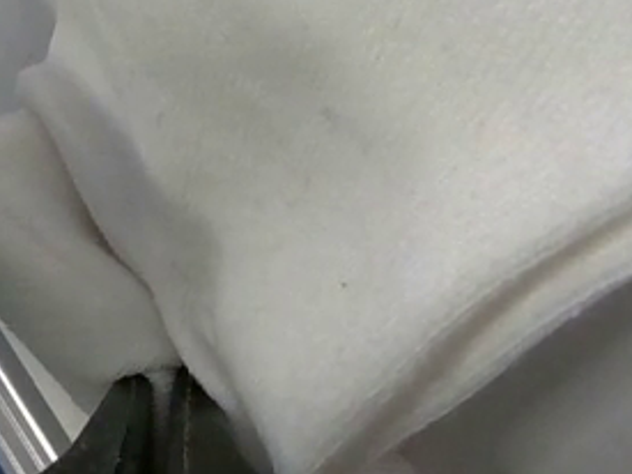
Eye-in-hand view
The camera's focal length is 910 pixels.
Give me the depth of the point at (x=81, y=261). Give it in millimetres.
145

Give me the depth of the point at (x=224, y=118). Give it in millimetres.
113

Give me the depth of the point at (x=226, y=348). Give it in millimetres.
125

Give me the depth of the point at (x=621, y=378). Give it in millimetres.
88

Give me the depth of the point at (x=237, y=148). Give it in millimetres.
114

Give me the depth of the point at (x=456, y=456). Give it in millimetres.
112

